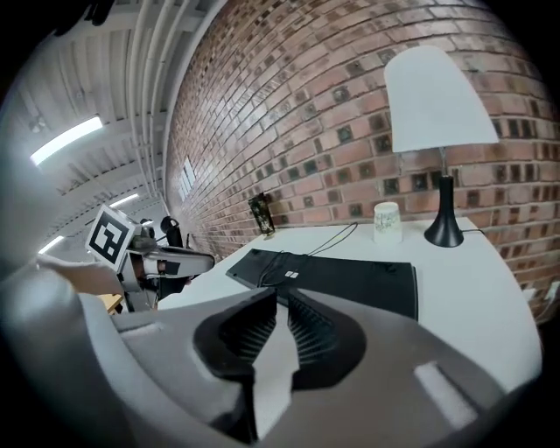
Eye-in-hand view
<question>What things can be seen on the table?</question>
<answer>A lamp, a pale cup, a long flat black object, a thin dark cable and a small dark upright object.</answer>
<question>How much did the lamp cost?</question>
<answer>The photo doesn't show the lamp's price, so I can't tell.</answer>
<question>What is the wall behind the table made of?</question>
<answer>Bricks.</answer>
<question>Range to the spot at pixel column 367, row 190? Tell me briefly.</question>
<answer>Depth: 35.5 cm.</answer>
